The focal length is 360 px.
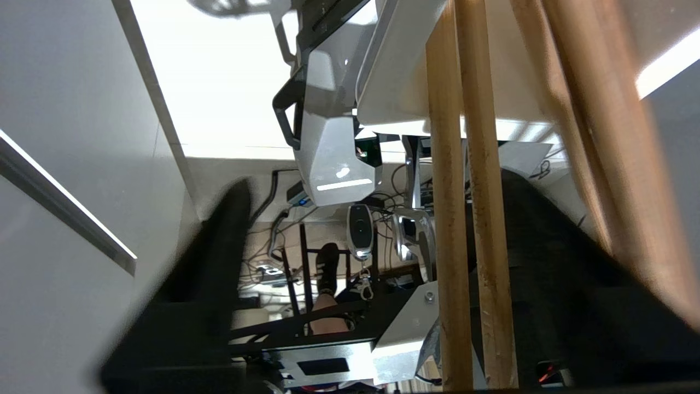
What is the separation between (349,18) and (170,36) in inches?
17.84

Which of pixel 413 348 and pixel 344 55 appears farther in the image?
pixel 344 55

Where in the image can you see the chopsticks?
[452, 229]

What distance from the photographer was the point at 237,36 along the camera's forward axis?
73.1 centimetres

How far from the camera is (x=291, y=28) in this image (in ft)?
2.386

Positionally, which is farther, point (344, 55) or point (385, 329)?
point (344, 55)

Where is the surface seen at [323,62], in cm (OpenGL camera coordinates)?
(-3.8, 20.3, -52.0)

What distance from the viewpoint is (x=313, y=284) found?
1697 mm

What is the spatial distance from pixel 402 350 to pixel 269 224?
1.286m

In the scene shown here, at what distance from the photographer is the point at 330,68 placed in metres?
0.529

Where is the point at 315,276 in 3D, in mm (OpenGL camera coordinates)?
(-164, -357, -1699)

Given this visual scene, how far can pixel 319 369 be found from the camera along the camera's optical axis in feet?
1.310

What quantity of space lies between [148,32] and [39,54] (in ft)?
1.127

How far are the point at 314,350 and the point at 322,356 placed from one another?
15 mm

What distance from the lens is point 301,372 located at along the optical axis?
1.327 ft

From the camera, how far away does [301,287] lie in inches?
69.29

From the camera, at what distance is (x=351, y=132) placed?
657 mm
